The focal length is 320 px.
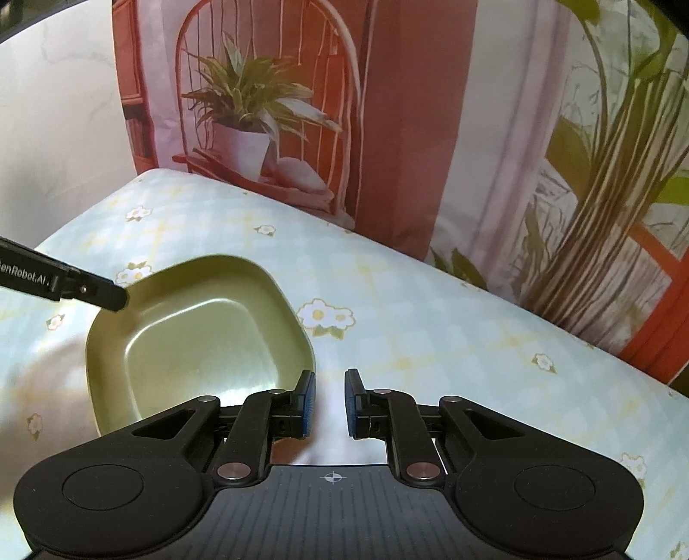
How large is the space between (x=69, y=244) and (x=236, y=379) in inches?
14.22

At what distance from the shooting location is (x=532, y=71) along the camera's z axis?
0.19 meters

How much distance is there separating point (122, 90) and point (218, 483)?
3.104 feet

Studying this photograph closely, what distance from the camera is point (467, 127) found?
0.904ft

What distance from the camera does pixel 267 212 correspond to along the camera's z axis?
38.5 cm

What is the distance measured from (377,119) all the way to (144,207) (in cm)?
33.6

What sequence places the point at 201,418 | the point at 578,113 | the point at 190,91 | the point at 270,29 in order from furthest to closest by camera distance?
the point at 190,91 → the point at 270,29 → the point at 578,113 → the point at 201,418

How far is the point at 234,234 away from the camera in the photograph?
347 millimetres

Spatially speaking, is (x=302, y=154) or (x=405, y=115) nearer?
(x=405, y=115)

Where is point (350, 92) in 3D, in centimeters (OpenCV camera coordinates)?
(2.2, -24.4, 32.0)

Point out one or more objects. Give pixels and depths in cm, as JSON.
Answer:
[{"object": "green plate", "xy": [203, 336], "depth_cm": 20.4}]

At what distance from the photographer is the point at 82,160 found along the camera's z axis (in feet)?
2.44

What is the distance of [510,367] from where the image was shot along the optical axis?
23.7 centimetres

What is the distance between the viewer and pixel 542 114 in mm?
217

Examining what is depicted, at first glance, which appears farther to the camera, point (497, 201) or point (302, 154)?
point (302, 154)

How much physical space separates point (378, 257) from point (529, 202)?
176mm

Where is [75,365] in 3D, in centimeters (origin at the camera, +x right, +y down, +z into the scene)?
(-22.6, 5.6, 21.4)

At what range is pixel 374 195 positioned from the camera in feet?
1.33
